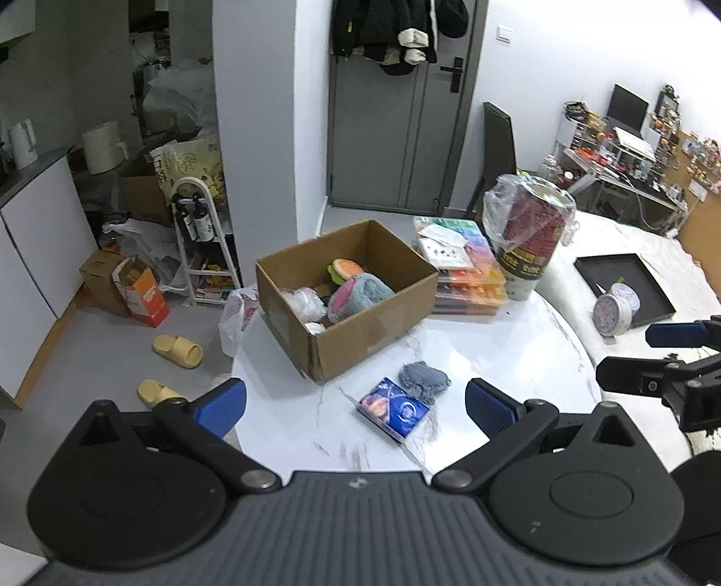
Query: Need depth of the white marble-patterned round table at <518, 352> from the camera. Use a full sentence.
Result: The z-distance from the camera to the white marble-patterned round table at <518, 352> is 48.3 centimeters.
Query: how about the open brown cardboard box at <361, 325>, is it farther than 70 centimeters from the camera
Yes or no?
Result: No.
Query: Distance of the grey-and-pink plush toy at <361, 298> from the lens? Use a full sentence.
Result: The grey-and-pink plush toy at <361, 298> sits 42.5 centimeters from the camera.
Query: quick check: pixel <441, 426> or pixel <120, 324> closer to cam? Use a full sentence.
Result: Checking pixel <441, 426> against pixel <120, 324>, the one with less depth is pixel <441, 426>.
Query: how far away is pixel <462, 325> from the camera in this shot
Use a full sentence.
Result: The camera's distance to pixel <462, 325> comes out to 51.7 centimeters.
